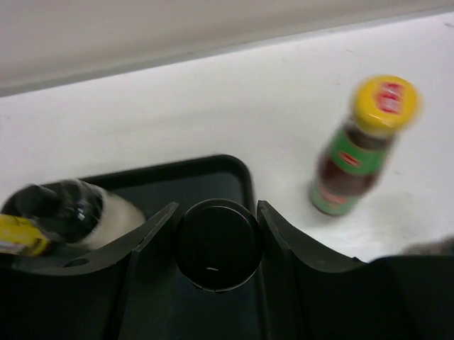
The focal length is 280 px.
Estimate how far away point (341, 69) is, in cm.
37.8
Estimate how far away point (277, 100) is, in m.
0.379
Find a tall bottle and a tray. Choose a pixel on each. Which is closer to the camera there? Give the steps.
Tall bottle: pixel (386, 99), depth ≈ 14.8 cm
Tray: pixel (229, 315), depth ≈ 29.5 cm
Comparison: 14.8 < 29.5
Closer: tall bottle
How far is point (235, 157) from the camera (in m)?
0.333
